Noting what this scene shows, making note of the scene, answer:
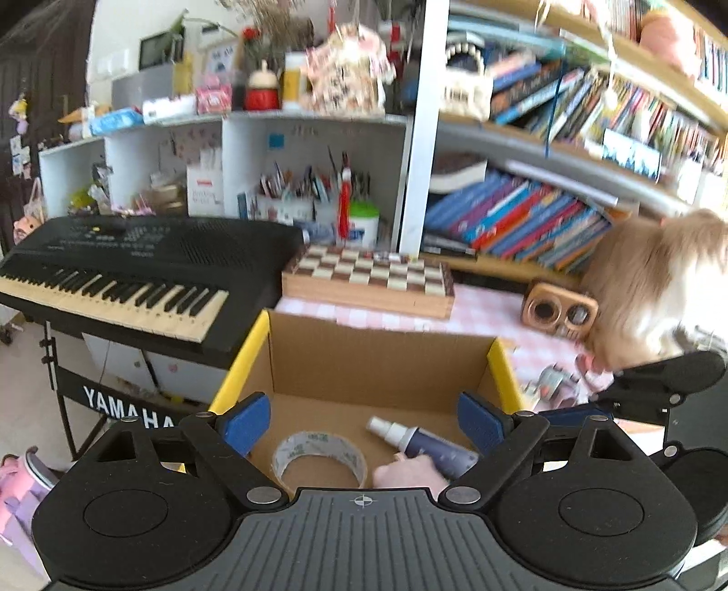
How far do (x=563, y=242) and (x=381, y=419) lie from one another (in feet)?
2.039

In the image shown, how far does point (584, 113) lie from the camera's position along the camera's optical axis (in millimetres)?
525

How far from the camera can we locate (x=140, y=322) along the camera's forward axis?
1.496ft

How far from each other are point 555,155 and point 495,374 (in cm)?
60.3

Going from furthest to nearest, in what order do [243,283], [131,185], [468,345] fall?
1. [131,185]
2. [243,283]
3. [468,345]

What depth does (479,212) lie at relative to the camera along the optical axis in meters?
0.686

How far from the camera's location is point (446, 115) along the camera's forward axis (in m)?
0.529

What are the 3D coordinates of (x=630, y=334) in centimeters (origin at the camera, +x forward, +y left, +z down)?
(49.8, -50.2, 3.8)

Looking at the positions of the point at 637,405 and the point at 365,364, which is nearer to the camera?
the point at 637,405

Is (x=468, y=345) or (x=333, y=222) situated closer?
(x=468, y=345)

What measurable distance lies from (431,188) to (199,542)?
673 mm

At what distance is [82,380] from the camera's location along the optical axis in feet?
2.544

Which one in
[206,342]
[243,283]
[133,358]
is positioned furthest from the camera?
[133,358]

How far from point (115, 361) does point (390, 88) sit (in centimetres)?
127.2

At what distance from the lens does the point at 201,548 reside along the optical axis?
0.040m

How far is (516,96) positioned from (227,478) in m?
0.735

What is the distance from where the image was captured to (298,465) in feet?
1.019

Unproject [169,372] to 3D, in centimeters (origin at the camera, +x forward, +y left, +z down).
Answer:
(105.4, 69.5, 20.7)

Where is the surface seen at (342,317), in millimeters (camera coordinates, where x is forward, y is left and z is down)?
(541, 36, 5)

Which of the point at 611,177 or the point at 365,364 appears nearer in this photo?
the point at 365,364

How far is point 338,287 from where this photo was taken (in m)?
0.554

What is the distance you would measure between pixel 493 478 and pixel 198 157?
1.103 metres

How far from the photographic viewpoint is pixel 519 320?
0.589 metres
